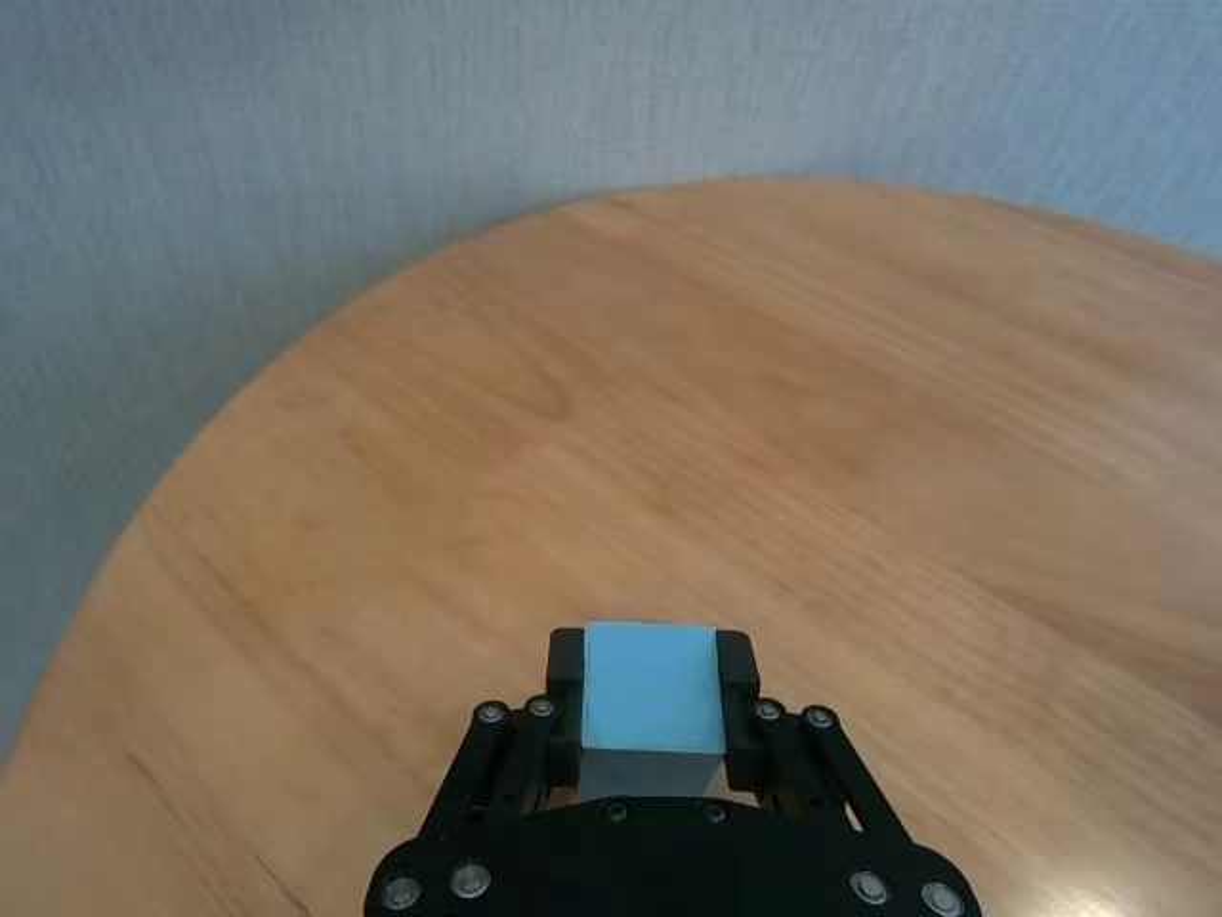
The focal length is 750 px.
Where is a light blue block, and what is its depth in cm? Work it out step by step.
Location: (652, 717)
Edge pixels: (583, 710), (720, 710)
Span in the image = 720 − 583 = 137 px
Real span ≈ 2.8 cm
Depth = focal length × real span / span in the image = 750 × 2.8 / 137 = 15.3 cm
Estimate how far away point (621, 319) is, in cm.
31.0
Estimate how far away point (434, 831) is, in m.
0.118
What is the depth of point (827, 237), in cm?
37.5
